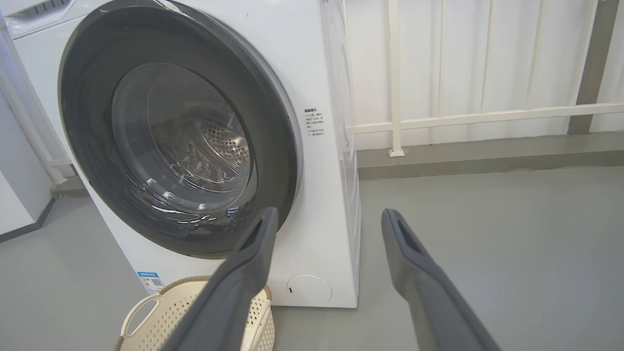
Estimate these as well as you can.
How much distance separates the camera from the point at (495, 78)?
The camera is 37.1 in from the point at (495, 78).

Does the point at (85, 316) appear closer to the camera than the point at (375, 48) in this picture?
yes

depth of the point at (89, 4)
Somewhere near 16.9 in.

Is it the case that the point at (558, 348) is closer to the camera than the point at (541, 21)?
yes

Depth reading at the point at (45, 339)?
I'd estimate 26.4 in.

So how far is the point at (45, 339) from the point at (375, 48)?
~52.9 in

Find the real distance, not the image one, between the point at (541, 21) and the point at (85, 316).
64.5 in

